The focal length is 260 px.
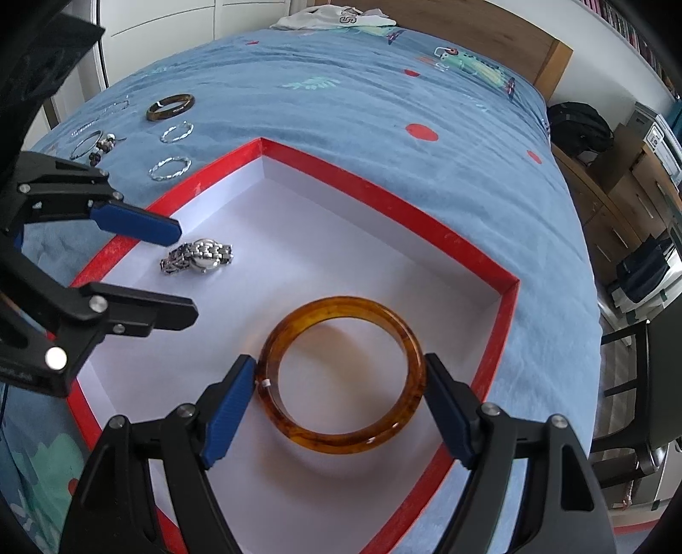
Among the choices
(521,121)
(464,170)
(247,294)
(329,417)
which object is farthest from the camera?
(521,121)

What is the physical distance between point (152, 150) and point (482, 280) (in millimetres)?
322

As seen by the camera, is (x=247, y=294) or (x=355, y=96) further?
(x=355, y=96)

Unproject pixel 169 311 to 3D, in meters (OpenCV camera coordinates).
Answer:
(-0.069, 0.010, 0.091)

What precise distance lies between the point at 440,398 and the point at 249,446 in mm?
90

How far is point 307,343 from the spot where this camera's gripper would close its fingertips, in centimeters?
1.9

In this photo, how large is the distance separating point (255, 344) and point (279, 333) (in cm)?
1.9

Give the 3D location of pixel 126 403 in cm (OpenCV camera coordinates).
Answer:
(-11.8, 6.6, 10.0)

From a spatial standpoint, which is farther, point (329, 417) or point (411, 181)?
point (411, 181)

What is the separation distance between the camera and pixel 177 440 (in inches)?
2.18

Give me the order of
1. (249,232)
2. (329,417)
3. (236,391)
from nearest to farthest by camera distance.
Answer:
(236,391) < (329,417) < (249,232)

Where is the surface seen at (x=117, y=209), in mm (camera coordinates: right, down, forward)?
(-117, -41, 98)

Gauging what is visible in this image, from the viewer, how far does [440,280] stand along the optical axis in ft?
0.52

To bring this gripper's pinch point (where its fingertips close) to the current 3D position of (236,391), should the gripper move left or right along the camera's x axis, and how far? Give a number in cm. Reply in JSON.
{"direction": "left", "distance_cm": 3.9}

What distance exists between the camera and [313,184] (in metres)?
0.17

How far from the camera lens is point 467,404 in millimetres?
73

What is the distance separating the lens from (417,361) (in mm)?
100

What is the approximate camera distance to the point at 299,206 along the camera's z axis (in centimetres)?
18.2

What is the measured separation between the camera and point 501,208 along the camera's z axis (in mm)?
217

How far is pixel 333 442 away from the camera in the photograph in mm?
90

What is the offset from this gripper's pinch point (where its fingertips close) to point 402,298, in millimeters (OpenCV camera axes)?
(38, -29, 25)

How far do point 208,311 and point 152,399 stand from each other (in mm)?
62

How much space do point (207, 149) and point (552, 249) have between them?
1.214ft

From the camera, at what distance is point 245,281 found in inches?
5.84

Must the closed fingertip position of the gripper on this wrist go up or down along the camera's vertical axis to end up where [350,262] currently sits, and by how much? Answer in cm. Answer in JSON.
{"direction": "up", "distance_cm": 5.2}

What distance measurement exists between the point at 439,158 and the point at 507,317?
20.5 centimetres

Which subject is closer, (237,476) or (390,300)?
(237,476)
